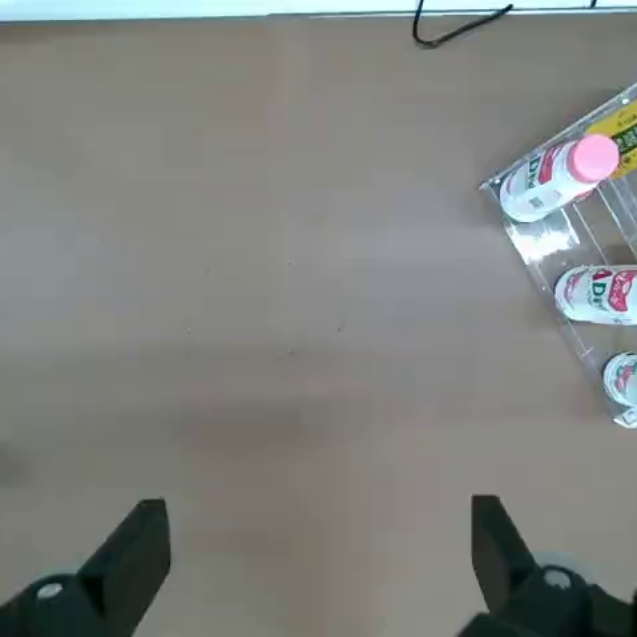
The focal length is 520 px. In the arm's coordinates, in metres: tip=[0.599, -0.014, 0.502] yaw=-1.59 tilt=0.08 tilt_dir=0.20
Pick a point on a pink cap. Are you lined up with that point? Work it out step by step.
Pink cap: at (595, 157)
Where the gripper would land: (354, 346)
Gap right in the image ≈ 0.211 m
Gap up in the image ≈ 0.179 m
Image right, in the arm's axes = (cos(yaw), sin(yaw)) = (cos(-1.59), sin(-1.59)) = (-0.019, -1.000)
Image up, in the arm's axes = (-sin(yaw), cos(yaw)) = (1.000, -0.019)
Move = gap right · image right + gap up · image up = 0.211 · (-0.019, -1.000) + 0.179 · (1.000, -0.019) = (0.175, -0.214) m
New position = tip + move = (0.599, -0.014) + (0.175, -0.214) = (0.774, -0.228) m
Length of the move = √(0.175² + (-0.214)²) = 0.276 m
Lined up (within 0.02 m)? 0.276 ≥ 0.02, so no
